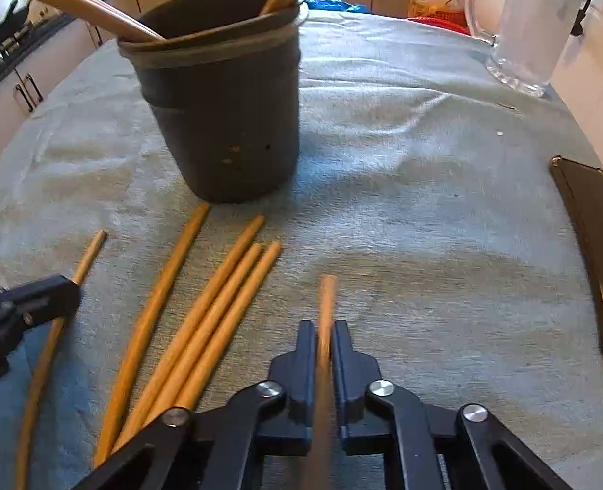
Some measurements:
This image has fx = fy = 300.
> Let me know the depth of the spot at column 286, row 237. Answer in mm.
153 mm.
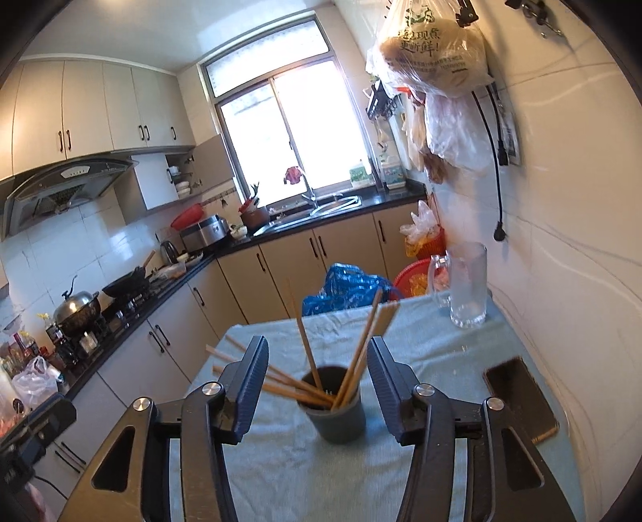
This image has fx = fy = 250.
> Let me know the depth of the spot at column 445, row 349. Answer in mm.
392 mm.
